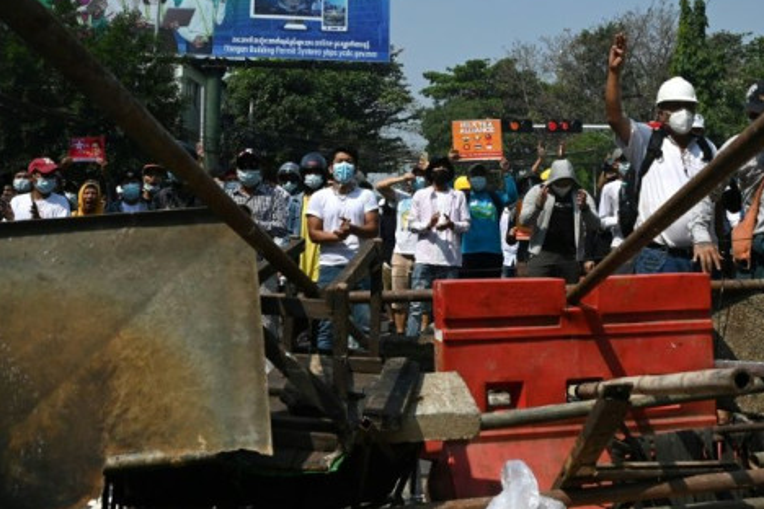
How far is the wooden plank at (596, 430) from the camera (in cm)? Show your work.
Opposite edges: (620, 383), (567, 490)
True size ≈ 37.2 cm
Size in the image = √((620 - 567)² + (490 - 383)²) = 119 px
Focal length ≈ 1030 px
Depth = focal length × true size / size in the image = 1030 × 37.2 / 119 = 322.0 cm
